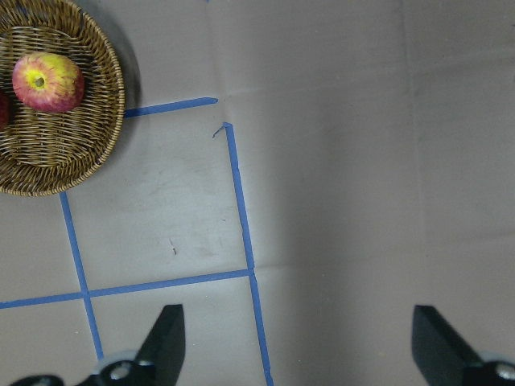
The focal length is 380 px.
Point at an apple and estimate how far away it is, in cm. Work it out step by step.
Position in the image: (47, 80)
Edge pixels: (48, 53), (48, 112)
Span in the image = 112 - 53 = 59 px
Physical span ~ 6.5 cm
Distance from the camera = focal length * physical span / span in the image = 380 * 6.5 / 59 = 41.9 cm
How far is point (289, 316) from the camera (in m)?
0.53
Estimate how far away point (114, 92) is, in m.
0.46
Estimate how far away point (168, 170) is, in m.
0.49
